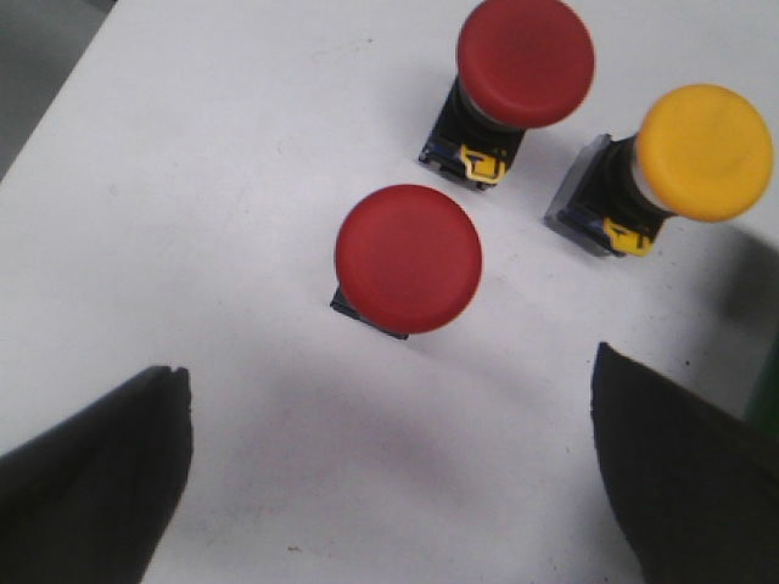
(1) Quick one: tapping the red button located at <407, 246> to move it nearer the yellow button located at <704, 155>. left or right side, as seen in the image? Return JSON.
Solution: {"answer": "left"}
(2) Knock the red button located at <407, 246> into the yellow button located at <704, 155>: which way does the yellow button located at <704, 155> go on camera, right or left? Return JSON.
Solution: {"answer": "right"}
